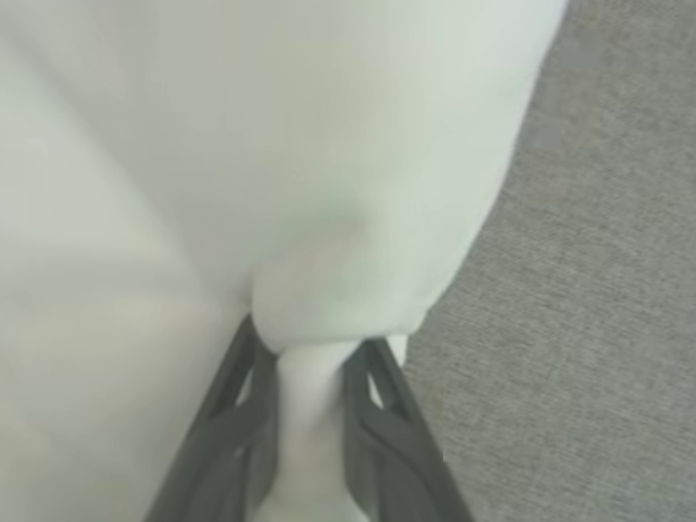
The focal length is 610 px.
The camera is separated from the surface at (562, 521) by 0.163m.
The surface at (611, 514) appears at a camera distance of 0.165m.
In this image, the depth of the surface at (506, 281) is roughly 0.155m.
In the real scene, the surface at (670, 486) and the surface at (562, 521) are separated by 0.030m, point to point.
The distance from the camera to the surface at (582, 211) is 0.157m.
By my estimate, the surface at (670, 486) is 0.167m from the camera.
The surface at (528, 387) is at a depth of 0.158m.
The segment joining the surface at (494, 355) and the surface at (528, 387) has a length of 0.013m.
